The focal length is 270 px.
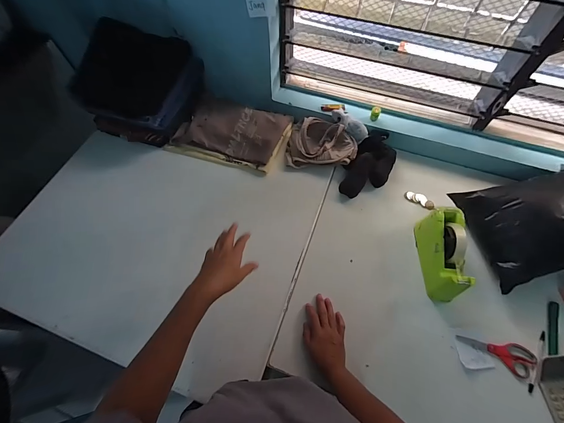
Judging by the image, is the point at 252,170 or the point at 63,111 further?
the point at 63,111

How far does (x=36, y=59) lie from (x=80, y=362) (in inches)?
41.92

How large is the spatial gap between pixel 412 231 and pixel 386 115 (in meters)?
0.36

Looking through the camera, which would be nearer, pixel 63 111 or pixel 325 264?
pixel 325 264

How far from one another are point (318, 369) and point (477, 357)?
34.8 centimetres

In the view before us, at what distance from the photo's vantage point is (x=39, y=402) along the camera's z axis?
91.8cm

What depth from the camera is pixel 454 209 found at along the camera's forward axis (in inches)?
25.39

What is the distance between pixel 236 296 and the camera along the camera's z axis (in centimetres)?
64.3

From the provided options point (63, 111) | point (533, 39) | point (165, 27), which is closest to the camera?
point (533, 39)

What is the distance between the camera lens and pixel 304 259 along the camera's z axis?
2.297 feet

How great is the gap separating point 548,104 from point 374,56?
1.625 ft

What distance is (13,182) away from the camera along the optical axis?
0.93 m

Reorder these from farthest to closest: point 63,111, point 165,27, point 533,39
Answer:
point 63,111
point 165,27
point 533,39

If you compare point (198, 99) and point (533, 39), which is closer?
point (533, 39)

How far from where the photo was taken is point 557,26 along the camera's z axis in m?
0.54

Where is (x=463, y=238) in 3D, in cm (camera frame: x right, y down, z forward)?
(39.8, 5.8, 59.8)

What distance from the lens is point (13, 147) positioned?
2.848 ft

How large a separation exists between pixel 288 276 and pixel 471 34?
2.475 feet

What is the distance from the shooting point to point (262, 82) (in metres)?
0.84

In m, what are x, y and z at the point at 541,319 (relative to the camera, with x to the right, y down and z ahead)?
(0.594, 0.246, 0.624)

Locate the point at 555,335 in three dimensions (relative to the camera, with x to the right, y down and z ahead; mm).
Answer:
(603, 274, 602)

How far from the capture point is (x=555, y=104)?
750 mm

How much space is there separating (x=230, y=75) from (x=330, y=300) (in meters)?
0.74
